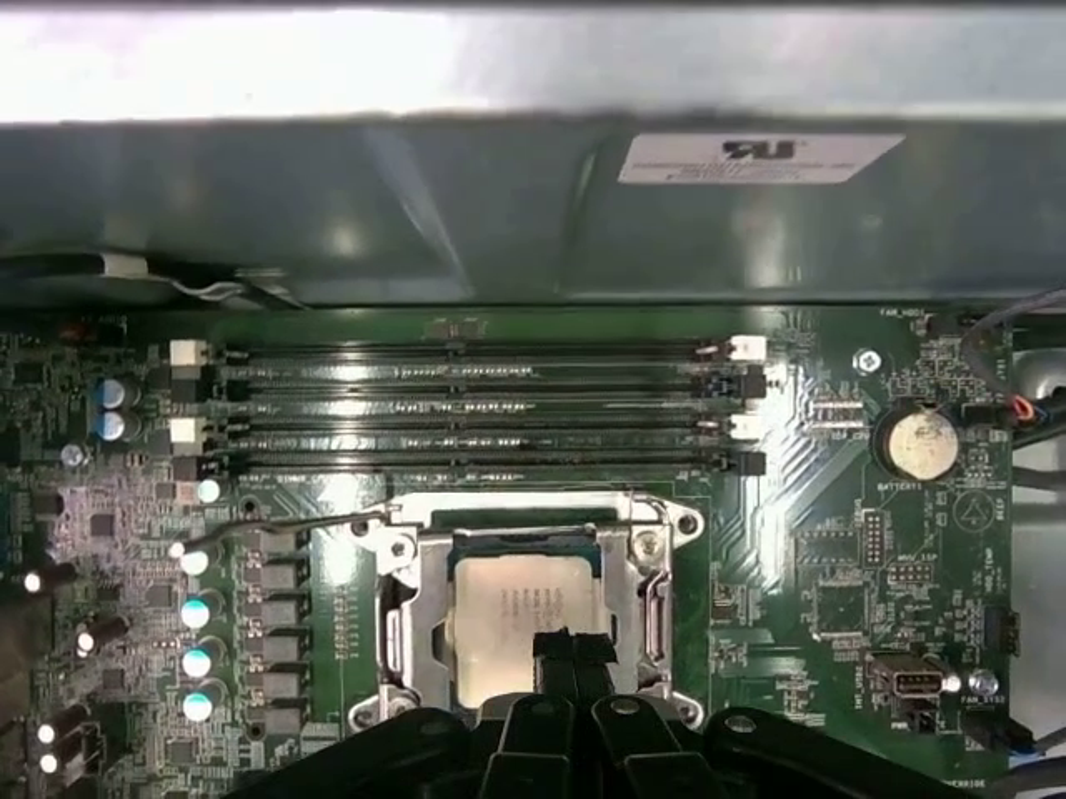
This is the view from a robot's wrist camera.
In this image, is the coin battery narrower than 2.1 in? Return a boolean. true
Give me the depth of the cpu. Tell me briefly. The depth is 7.3 in.
